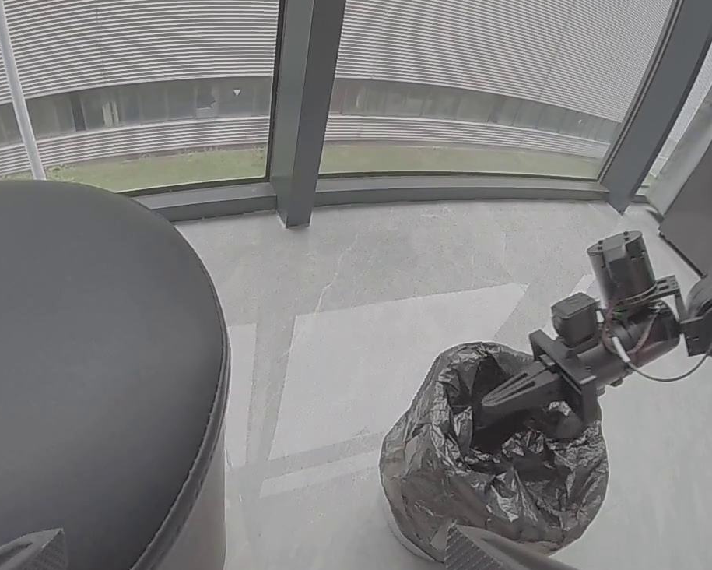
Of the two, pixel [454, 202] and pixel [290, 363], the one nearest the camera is pixel [290, 363].
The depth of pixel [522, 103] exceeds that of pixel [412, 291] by 0.323 m.
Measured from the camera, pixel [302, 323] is 0.772 m away.
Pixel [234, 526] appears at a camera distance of 0.472 m.
